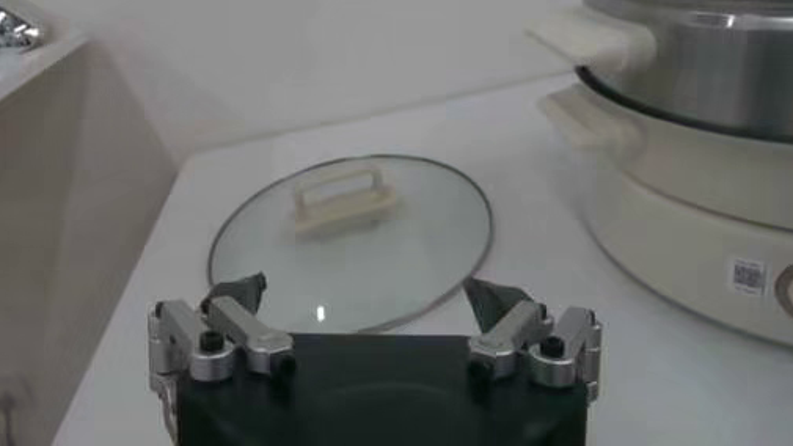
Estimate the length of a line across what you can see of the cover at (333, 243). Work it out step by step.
True size ≈ 27.9 cm
Edge pixels: (212, 243), (492, 243)
Apparent size = 492 - 212 = 280 px
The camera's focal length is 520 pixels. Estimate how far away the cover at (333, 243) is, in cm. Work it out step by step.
Distance = focal length × true size / apparent size = 520 × 27.9 / 280 = 51.8 cm
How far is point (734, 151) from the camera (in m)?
0.273
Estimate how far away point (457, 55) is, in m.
0.714
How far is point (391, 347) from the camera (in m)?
0.156
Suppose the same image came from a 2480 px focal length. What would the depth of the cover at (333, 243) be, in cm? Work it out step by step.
Distance = focal length × true size / apparent size = 2480 × 27.9 / 280 = 247.1 cm
